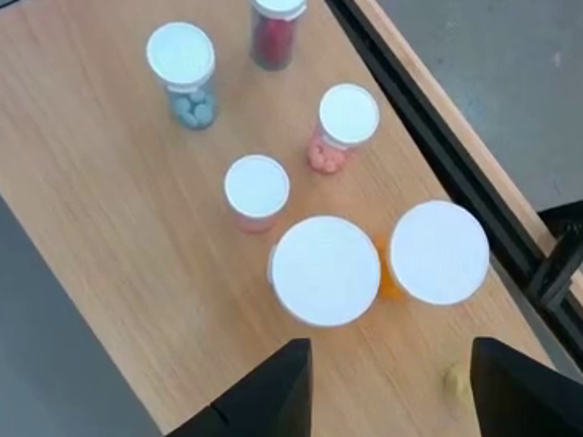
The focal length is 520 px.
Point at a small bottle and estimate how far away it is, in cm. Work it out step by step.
Pixel: (179, 47)
Edge pixels: (156, 77), (212, 74)
Apparent size = √((212 - 156)² + (77 - 74)²) = 56 px
Physical size ≈ 2.2 cm
Depth = focal length × physical size / apparent size = 520 × 2.2 / 56 = 20.4 cm
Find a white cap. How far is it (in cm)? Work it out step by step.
Pixel: (324, 262)
Edge pixels: (287, 232), (364, 310)
Apparent size = √((364 - 287)² + (310 - 232)²) = 110 px
Physical size ≈ 4.4 cm
Depth = focal length × physical size / apparent size = 520 × 4.4 / 110 = 20.8 cm
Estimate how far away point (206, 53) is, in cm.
21.0
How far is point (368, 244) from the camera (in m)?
0.211
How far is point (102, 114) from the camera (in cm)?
25.8
